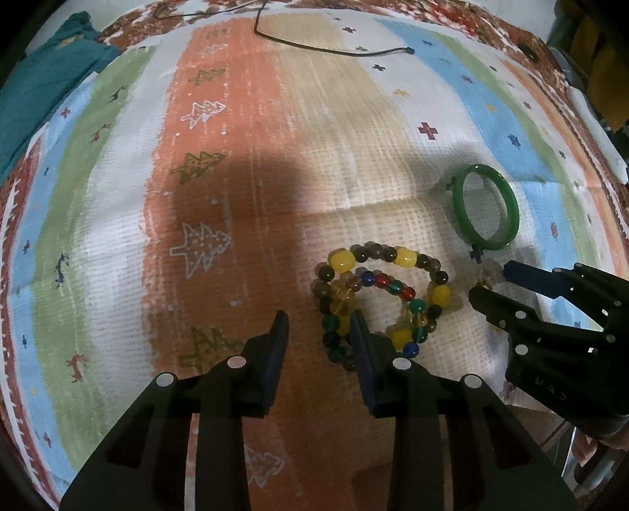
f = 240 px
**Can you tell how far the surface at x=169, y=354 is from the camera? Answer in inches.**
Roughly 4.5 inches

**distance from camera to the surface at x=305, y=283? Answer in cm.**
Roughly 13.8 centimetres

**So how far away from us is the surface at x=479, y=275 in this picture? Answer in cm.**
Roughly 14.9 centimetres

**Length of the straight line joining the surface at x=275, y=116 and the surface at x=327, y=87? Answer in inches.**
Roughly 2.5 inches

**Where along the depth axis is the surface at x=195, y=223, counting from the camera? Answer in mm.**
Roughly 140 millimetres

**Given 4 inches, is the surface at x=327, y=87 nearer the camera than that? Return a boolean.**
False

